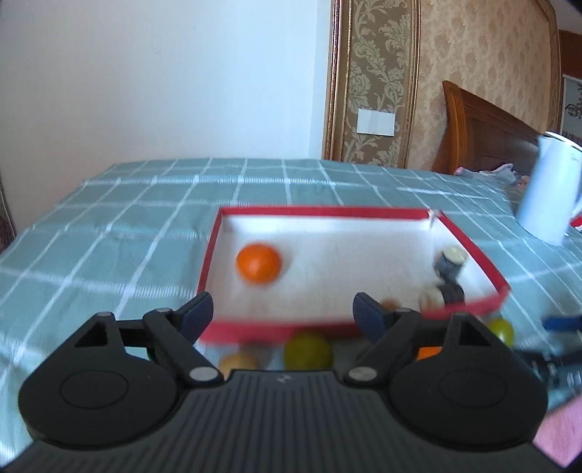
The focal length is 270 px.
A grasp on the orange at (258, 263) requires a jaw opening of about 4.5 centimetres.
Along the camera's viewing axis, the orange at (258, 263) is 24.1 centimetres out.
